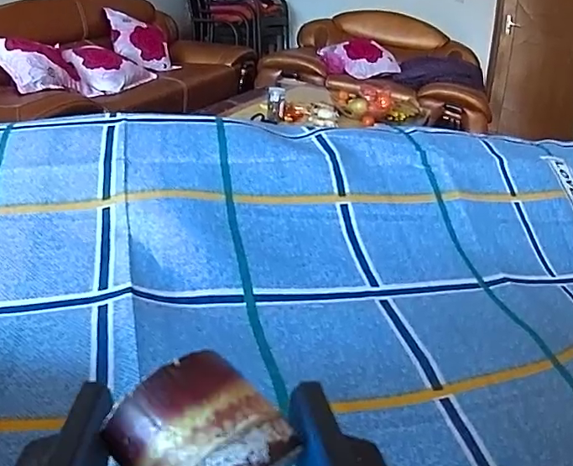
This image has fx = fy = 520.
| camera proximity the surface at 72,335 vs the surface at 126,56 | The surface at 72,335 |
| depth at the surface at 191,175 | 12.9 inches |
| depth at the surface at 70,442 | 3.4 inches |
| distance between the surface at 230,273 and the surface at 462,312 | 5.4 inches |
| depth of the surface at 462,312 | 11.2 inches |
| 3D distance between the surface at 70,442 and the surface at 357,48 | 137.3 inches |
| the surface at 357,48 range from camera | 129.3 inches |
